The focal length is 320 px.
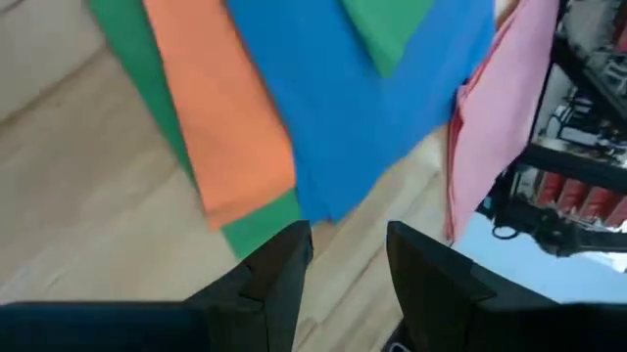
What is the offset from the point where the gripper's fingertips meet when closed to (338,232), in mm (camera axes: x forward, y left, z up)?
(134, -7, -22)

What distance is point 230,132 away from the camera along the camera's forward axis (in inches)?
5.28

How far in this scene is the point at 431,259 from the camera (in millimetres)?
73

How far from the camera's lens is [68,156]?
0.10m

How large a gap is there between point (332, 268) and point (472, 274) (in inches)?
7.95

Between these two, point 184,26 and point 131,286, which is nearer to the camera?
point 184,26

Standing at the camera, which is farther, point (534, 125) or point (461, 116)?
point (534, 125)

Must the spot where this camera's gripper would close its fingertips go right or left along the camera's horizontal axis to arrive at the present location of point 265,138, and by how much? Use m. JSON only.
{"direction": "left", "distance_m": 0.034}

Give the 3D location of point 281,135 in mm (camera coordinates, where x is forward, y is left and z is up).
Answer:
(156, 17, 21)

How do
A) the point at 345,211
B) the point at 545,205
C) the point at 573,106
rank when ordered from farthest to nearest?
the point at 545,205
the point at 573,106
the point at 345,211

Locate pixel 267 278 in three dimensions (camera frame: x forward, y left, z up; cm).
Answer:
(6.4, 1.0, -2.0)

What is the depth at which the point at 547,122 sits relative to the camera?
55.2cm

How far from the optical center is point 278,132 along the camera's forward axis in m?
0.15

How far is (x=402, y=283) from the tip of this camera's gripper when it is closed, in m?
0.03

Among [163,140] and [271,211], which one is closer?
[163,140]

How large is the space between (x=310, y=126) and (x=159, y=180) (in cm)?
8.0

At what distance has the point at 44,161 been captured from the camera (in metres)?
0.09

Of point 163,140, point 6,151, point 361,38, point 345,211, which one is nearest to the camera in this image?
point 6,151

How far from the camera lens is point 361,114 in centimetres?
19.7

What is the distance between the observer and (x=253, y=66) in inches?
5.07

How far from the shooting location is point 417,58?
220 mm

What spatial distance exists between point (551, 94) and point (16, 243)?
65.9cm

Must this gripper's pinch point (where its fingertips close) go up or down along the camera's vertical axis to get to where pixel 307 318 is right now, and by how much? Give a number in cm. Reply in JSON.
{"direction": "down", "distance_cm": 9.7}

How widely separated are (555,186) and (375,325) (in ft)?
1.75

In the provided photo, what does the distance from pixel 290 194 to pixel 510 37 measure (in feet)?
1.06

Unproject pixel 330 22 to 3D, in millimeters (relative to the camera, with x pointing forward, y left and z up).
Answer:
(149, -7, 74)

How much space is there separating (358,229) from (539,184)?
611 mm
